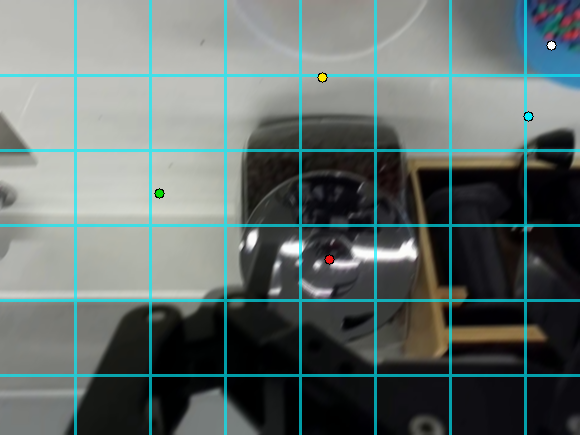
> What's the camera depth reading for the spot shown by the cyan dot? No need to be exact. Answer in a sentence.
The spot shown by the cyan dot sits about 405 mm away.
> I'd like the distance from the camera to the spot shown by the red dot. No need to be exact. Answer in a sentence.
That's 308 mm.
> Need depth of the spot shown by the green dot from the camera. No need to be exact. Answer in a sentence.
The spot shown by the green dot sits about 523 mm away.
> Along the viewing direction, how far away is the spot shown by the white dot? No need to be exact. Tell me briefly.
Around 296 mm.
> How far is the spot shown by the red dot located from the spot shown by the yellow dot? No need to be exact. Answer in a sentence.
I get 163 mm.
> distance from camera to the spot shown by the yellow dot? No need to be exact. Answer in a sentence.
The spot shown by the yellow dot sits about 376 mm away.
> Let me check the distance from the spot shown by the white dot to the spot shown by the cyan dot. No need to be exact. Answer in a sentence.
My estimate is 121 mm.
